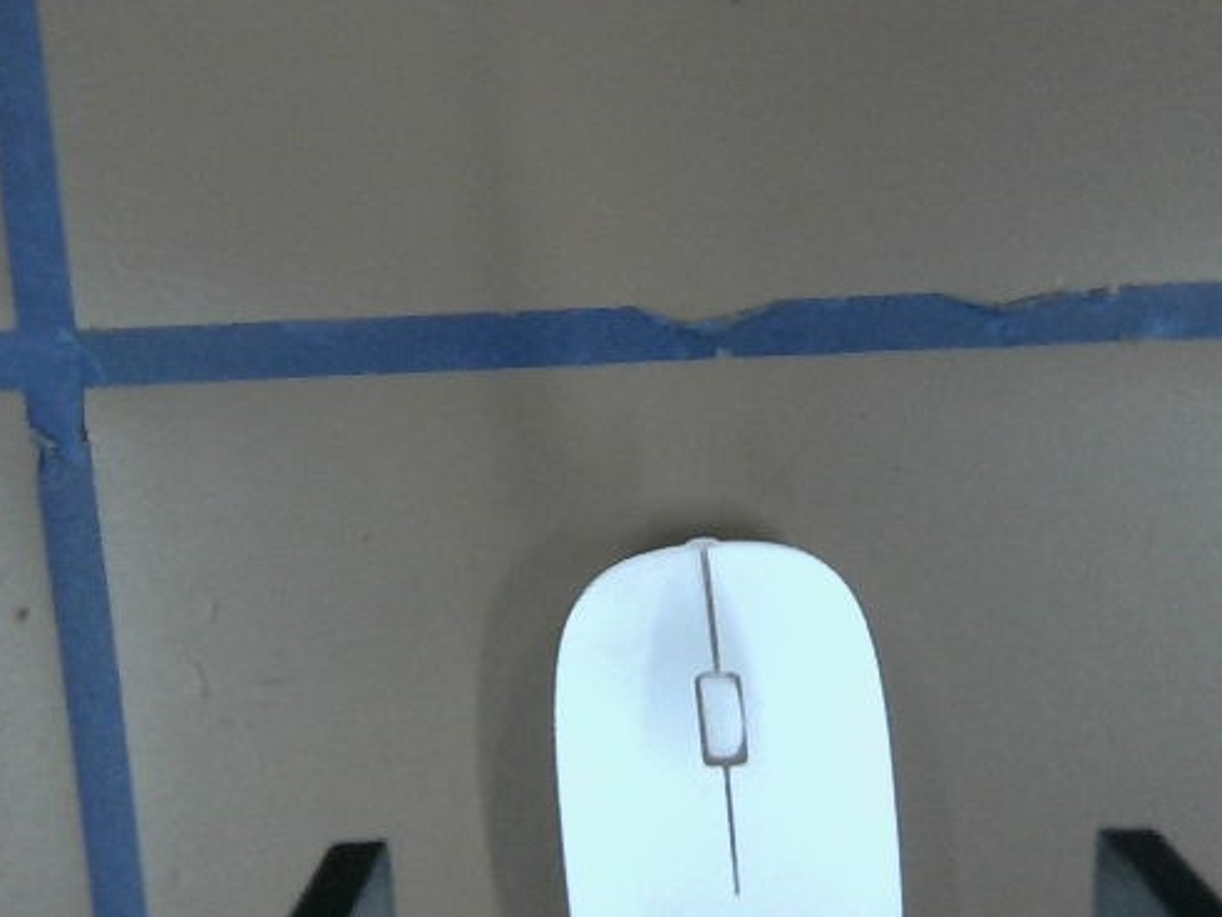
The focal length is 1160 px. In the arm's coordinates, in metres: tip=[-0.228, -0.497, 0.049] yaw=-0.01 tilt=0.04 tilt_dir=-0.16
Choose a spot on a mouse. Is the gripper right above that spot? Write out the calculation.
Mouse: at (726, 821)
Spot straight below the gripper: (714, 765)
Offset right in the picture ≈ 0.001 m
Offset up in the picture ≈ -0.010 m
Picture right, in the arm's axes = (cos(yaw), sin(yaw)) = (cos(-0.01), sin(-0.01)) = (1.000, -0.010)
Picture up, in the arm's axes = (-sin(yaw), cos(yaw)) = (0.010, 1.000)
Move = offset right · picture right + offset up · picture up = 0.001 · (1.000, -0.010) + (-0.010) · (0.010, 1.000) = (0.001, -0.010) m
Goal = tip + move = (-0.228, -0.497) + (0.001, -0.010) = (-0.227, -0.507) m
Distance to move = √(0.001² + (-0.010)²) = 0.010 m
Lined up (within 0.02 m)? 0.010 < 0.02, so yes
